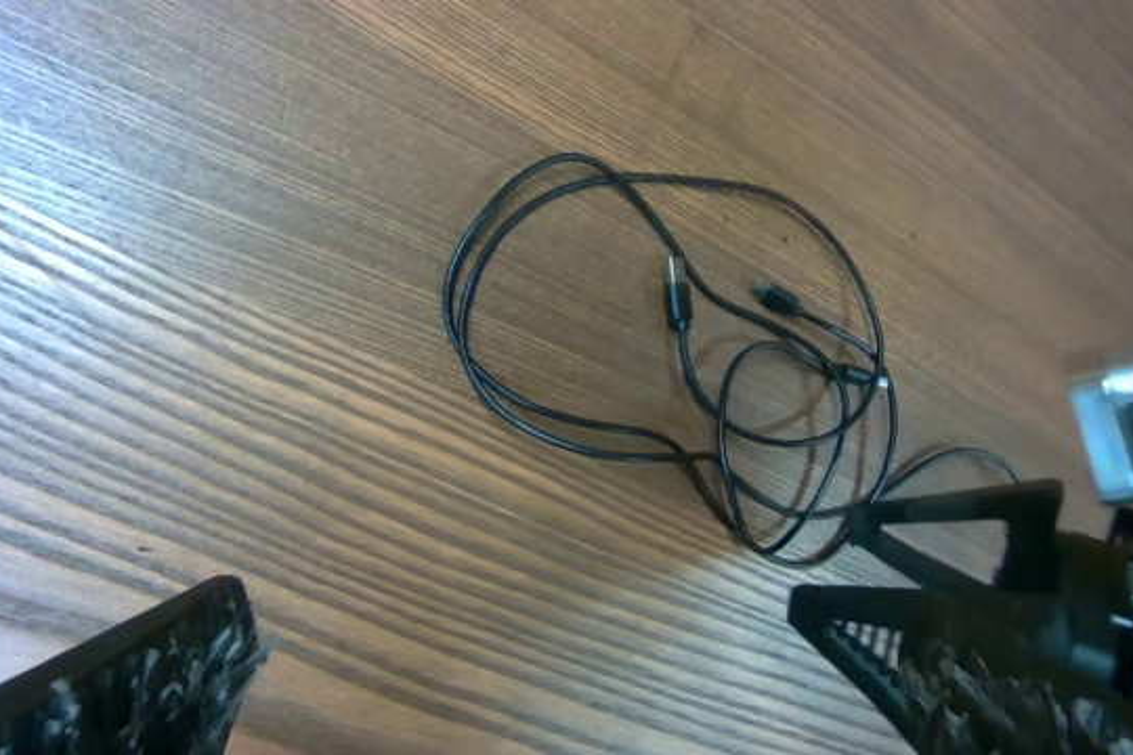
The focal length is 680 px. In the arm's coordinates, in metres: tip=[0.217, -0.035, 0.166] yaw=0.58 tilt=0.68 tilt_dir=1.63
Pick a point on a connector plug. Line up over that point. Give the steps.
Connector plug: at (674, 296)
Going straight down, the gripper lands at: (407, 517)
Error right in the image ≈ 0.115 m
Error up in the image ≈ 0.098 m
Image right, in the arm's axes = (cos(yaw), sin(yaw)) = (cos(0.58), sin(0.58)) = (0.836, 0.548)
Image up, in the arm's axes = (-sin(yaw), cos(yaw)) = (-0.548, 0.836)
Move = error right × image right + error up × image up = 0.115 × (0.836, 0.548) + 0.098 × (-0.548, 0.836) = (0.042, 0.145) m
Goal = tip + move = (0.217, -0.035) + (0.042, 0.145) = (0.259, 0.110) m
Length of the move = √(0.042² + 0.145²) = 0.151 m
Lined up to begin with (within 0.02 m)? 0.151 ≥ 0.02, so no
